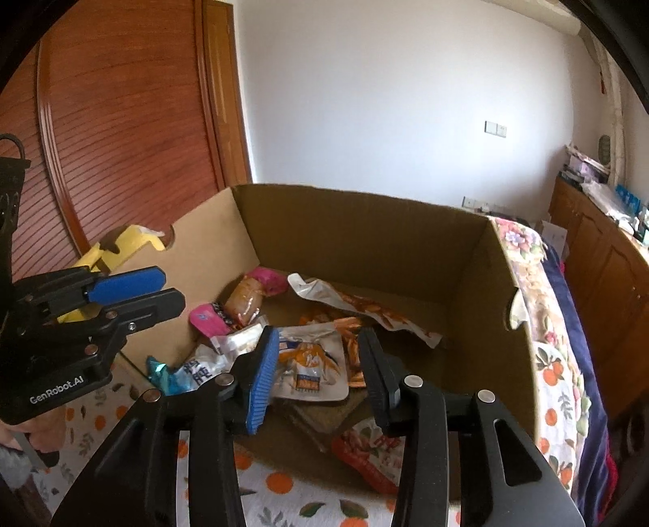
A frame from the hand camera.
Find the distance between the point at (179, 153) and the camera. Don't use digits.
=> seventy-eight centimetres
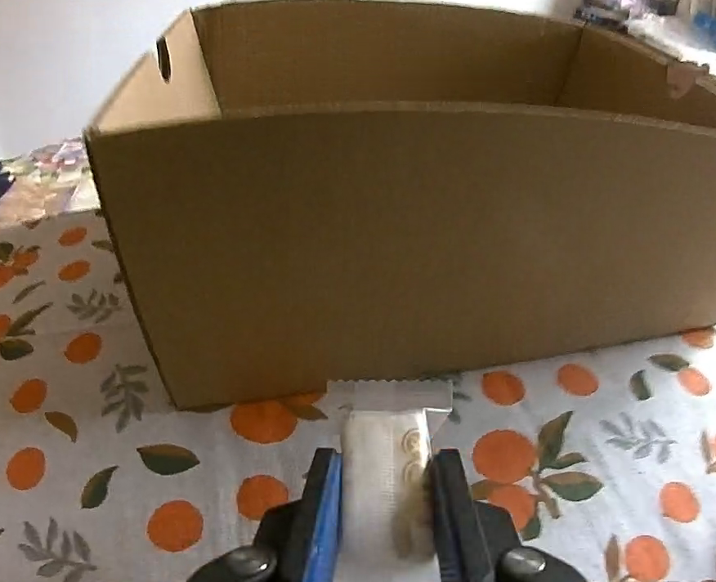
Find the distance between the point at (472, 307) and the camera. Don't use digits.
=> nineteen centimetres
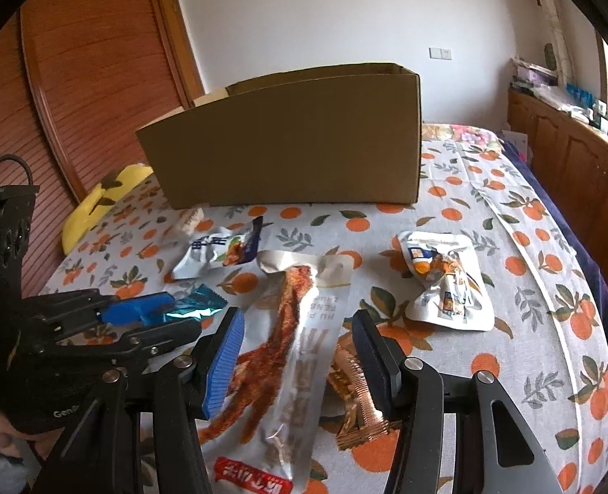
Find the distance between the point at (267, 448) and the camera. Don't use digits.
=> ten centimetres
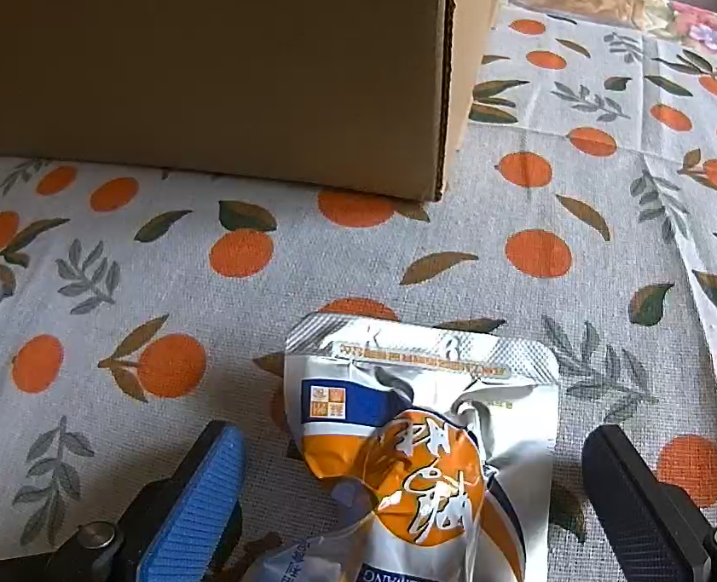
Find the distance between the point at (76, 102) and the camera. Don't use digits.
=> seventeen centimetres
